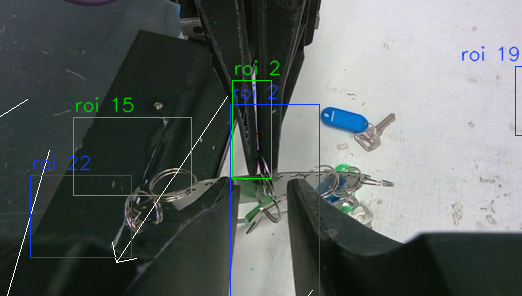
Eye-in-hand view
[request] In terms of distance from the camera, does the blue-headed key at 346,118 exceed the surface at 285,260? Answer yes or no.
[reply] yes
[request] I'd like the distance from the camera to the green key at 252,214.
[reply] 11.0 inches
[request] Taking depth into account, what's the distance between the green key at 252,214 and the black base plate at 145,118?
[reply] 5.6 inches
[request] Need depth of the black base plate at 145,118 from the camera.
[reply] 12.4 inches
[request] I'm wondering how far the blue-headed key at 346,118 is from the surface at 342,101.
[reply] 0.9 inches
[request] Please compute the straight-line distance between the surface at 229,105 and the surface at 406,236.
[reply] 8.3 inches
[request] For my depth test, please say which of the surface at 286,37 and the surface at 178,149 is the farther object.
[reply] the surface at 178,149
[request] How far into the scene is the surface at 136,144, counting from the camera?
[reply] 12.0 inches
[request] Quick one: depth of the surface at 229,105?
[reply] 12.8 inches
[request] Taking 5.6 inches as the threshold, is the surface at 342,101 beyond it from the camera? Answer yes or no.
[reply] yes
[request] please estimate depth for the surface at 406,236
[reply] 11.1 inches
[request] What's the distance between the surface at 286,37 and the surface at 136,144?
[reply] 8.8 inches
